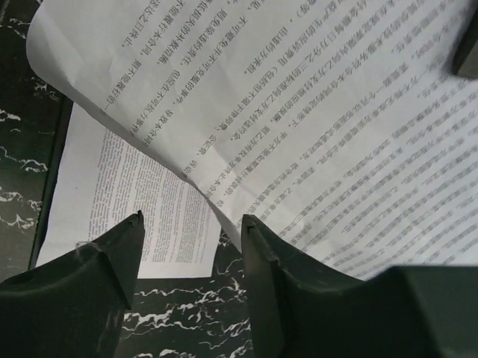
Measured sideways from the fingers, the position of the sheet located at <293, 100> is 0.048 meters to the right.
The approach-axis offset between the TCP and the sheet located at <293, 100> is 0.041 meters.
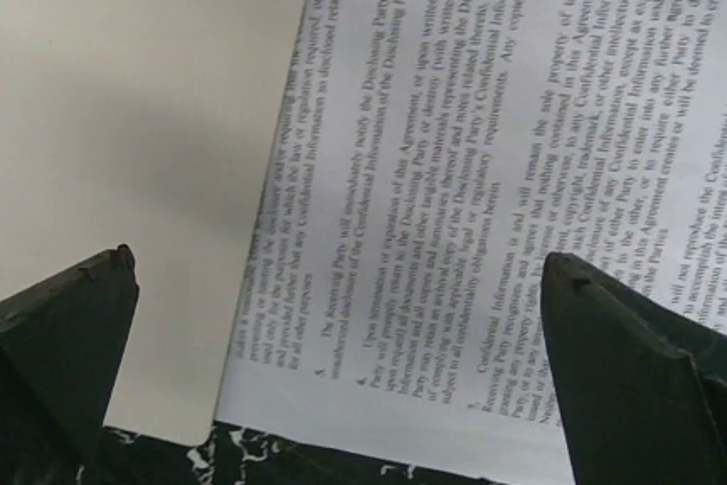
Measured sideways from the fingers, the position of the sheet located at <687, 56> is 0.090 meters to the right.
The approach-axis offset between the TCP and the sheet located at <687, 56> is 0.061 meters.
